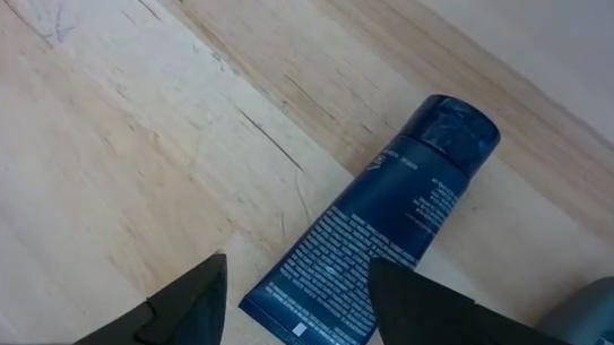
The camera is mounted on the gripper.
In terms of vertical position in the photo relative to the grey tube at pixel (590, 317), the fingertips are further up.
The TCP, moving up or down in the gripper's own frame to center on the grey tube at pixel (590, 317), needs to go 0.026 metres down.
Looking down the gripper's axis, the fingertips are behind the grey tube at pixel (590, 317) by 0.012 metres.
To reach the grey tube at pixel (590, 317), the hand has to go right.
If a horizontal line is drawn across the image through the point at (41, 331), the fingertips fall above it.
